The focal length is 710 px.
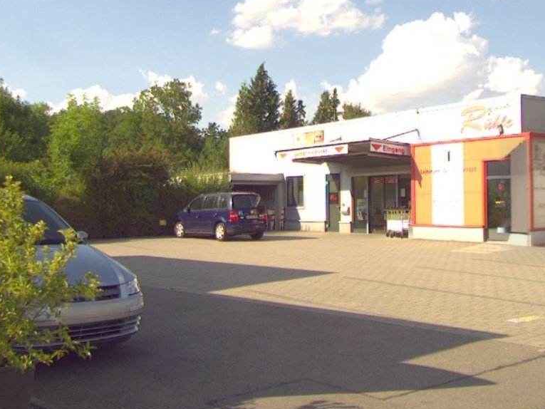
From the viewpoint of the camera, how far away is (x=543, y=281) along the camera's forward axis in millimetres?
12538

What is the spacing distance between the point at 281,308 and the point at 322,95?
172 feet

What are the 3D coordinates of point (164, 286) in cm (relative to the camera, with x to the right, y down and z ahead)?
(-189, 137, 1221)

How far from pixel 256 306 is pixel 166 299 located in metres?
1.43

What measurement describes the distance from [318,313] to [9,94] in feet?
91.1

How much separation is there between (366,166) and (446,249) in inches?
394

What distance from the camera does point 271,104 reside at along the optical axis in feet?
185

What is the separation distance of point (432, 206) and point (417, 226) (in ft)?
2.81

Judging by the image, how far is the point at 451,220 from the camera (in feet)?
77.2

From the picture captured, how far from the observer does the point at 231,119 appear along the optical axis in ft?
182

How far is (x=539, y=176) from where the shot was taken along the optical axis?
2130 cm

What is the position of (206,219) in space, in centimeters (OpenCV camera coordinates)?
(-238, 50, 2505)

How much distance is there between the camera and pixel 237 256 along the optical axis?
57.7ft

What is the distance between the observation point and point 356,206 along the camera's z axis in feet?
97.1

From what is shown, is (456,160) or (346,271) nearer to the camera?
(346,271)

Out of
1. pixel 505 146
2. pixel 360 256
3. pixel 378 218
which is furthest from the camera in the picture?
pixel 378 218

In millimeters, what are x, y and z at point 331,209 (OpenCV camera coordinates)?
(2943, 269, 35786)

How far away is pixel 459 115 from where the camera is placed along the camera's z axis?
2533cm

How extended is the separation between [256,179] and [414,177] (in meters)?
9.27

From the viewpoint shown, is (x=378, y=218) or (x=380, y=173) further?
(x=378, y=218)

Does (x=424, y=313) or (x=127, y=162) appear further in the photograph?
(x=127, y=162)

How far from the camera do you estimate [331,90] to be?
60.6 m

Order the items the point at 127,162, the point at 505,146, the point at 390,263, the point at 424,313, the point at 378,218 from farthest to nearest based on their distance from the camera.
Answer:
the point at 378,218 > the point at 127,162 > the point at 505,146 > the point at 390,263 > the point at 424,313
